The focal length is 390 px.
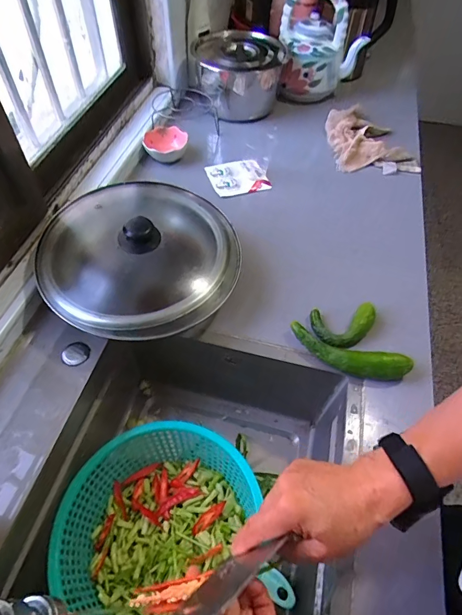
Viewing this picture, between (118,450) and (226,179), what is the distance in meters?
0.548

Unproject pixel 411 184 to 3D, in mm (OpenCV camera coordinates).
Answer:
(387, -266, 839)

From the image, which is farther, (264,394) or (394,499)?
(264,394)

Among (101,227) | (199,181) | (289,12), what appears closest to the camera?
(101,227)

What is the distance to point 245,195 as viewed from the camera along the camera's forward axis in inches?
30.95

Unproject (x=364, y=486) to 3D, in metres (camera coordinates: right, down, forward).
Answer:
(0.119, 0.161, 0.350)

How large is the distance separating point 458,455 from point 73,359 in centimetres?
48.2

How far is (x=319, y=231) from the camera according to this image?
2.726ft

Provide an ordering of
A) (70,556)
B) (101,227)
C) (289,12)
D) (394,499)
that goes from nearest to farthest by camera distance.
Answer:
1. (394,499)
2. (70,556)
3. (101,227)
4. (289,12)

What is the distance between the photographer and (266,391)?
66.6 centimetres

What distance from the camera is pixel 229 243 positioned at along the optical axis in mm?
610

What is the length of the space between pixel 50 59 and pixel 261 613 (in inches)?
43.64

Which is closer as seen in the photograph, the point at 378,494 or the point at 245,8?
the point at 378,494

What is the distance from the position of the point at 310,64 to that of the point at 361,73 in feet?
0.676

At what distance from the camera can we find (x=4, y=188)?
21.54 inches

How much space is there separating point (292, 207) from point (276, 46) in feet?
1.374

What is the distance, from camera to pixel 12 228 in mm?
567

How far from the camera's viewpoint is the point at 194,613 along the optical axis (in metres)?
0.300

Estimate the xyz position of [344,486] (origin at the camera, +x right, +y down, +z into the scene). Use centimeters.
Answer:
(10.3, 16.3, 35.5)

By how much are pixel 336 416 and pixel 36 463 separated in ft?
1.358

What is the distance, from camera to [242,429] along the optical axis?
27.75 inches

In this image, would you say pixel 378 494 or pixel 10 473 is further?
pixel 10 473

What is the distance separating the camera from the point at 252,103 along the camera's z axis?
0.919 m
